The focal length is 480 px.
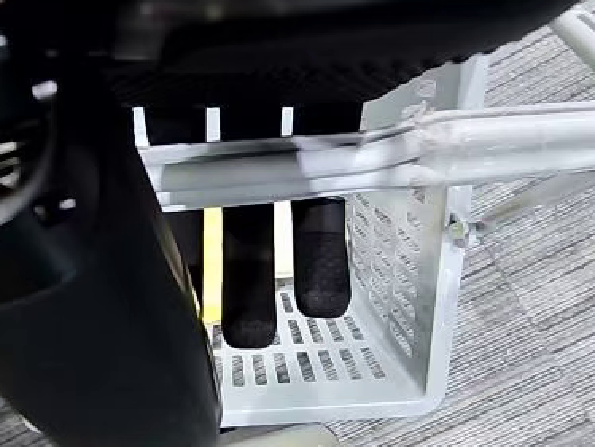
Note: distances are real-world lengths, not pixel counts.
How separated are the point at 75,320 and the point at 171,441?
43 mm

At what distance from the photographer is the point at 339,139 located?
0.105 meters

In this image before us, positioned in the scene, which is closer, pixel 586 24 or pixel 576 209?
pixel 586 24

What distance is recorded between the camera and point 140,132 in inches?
3.85

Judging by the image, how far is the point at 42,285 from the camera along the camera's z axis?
0.169ft

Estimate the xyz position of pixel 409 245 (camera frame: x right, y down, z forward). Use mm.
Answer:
(72, 15, 336)

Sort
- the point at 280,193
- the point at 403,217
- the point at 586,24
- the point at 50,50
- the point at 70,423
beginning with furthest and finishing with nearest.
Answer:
1. the point at 403,217
2. the point at 586,24
3. the point at 280,193
4. the point at 70,423
5. the point at 50,50

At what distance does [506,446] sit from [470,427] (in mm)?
42

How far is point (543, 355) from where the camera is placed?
1.946 ft

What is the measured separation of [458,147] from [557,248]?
56.7 cm

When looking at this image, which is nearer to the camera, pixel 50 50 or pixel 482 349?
pixel 50 50

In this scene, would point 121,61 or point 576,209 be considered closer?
point 121,61

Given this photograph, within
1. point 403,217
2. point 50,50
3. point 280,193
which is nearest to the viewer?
point 50,50

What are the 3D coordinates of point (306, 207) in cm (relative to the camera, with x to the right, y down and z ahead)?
(0.2, -0.4, 13.2)

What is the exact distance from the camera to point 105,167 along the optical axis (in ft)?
0.180

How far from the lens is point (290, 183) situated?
0.105 meters

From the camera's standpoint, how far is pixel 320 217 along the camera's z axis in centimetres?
13.3

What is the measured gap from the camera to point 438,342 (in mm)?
327

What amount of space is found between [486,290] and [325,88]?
1.883 ft

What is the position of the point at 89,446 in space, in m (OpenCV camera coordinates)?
(-0.037, 0.040, 0.078)

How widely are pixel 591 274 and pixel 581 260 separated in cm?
1.9

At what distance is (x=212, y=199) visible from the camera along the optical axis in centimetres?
10.5
